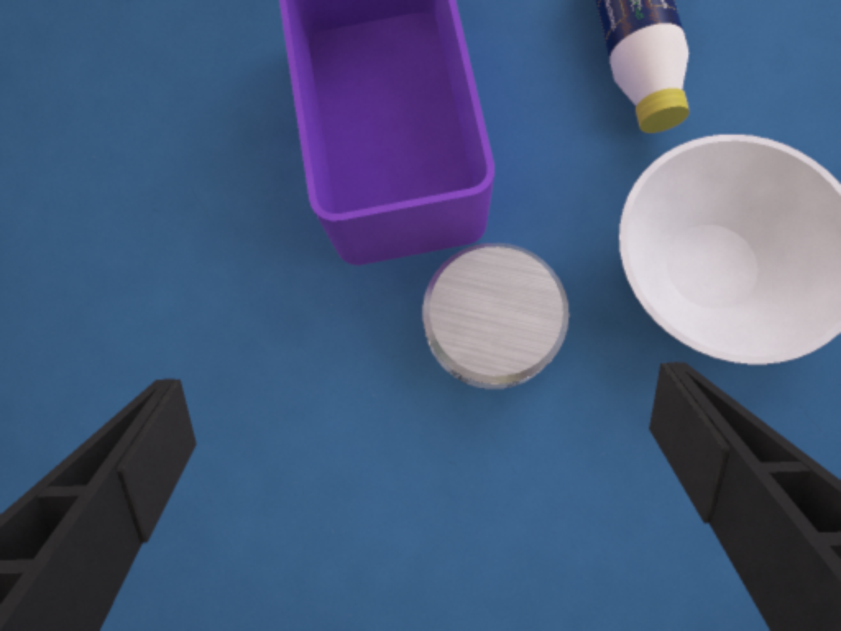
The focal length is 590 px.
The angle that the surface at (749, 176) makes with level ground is 48 degrees.
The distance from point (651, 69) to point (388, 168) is 17.6 cm.
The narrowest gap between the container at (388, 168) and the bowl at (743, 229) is 7.6 cm.
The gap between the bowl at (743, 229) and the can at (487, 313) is 3.5 cm.
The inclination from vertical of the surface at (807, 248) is 43 degrees.
